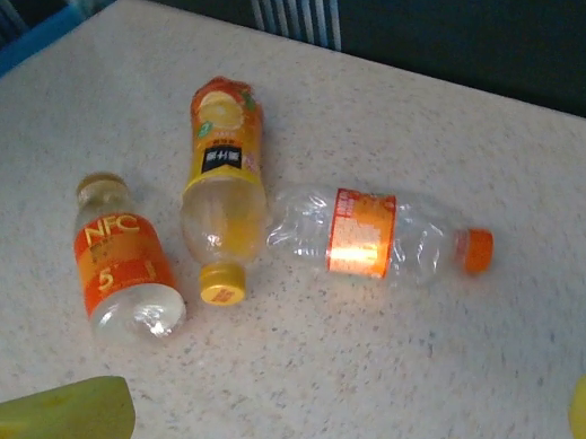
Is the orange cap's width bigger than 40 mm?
No.
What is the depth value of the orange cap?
297 mm.
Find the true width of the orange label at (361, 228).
40 mm.
